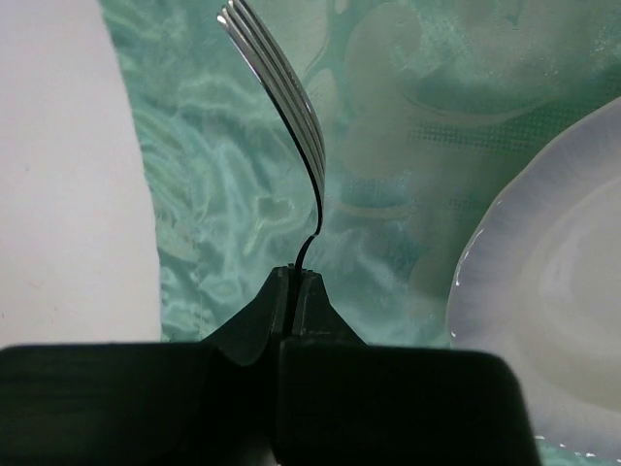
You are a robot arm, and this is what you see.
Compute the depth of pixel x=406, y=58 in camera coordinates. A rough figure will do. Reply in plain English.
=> From where the picture was taken, pixel x=406, y=58 is about 17 cm away.
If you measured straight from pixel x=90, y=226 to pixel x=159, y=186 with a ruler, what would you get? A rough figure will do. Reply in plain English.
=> Measured in 3D, the distance from pixel x=90, y=226 to pixel x=159, y=186 is 7 cm.
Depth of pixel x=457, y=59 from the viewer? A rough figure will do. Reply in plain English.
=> Seen from the camera, pixel x=457, y=59 lies at a depth of 16 cm.
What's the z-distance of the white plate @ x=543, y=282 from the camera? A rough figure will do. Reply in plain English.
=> The depth of the white plate @ x=543, y=282 is 20 cm.
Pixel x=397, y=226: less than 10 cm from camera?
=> No
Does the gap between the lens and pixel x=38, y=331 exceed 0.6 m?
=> No
